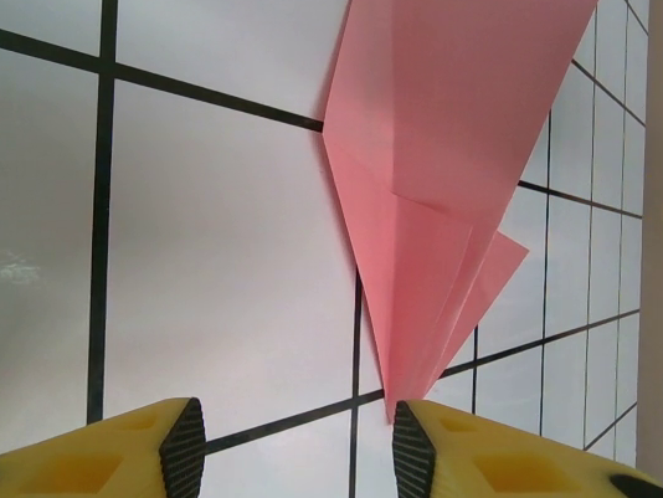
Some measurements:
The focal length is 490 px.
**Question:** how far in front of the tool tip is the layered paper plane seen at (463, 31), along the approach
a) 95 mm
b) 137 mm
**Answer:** b

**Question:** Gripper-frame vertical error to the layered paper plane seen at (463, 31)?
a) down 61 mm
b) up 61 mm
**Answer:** b

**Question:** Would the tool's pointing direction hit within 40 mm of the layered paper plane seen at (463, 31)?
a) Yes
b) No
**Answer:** b

